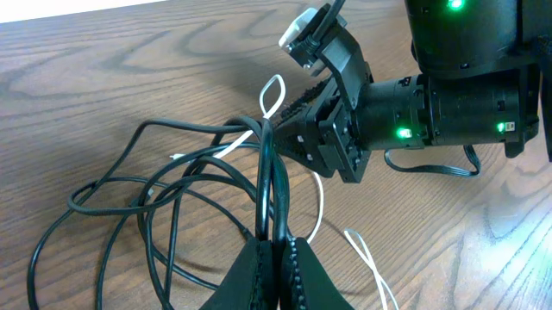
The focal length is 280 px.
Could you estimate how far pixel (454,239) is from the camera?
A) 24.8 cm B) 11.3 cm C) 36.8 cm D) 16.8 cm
C
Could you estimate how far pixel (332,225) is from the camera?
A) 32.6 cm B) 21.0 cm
A
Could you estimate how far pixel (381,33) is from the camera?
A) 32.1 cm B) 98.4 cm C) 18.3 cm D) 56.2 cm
D
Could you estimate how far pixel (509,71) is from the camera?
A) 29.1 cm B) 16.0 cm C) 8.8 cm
B
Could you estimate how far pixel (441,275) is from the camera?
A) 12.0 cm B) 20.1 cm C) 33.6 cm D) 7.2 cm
C
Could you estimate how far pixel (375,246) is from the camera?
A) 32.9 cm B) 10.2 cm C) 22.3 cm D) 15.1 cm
A
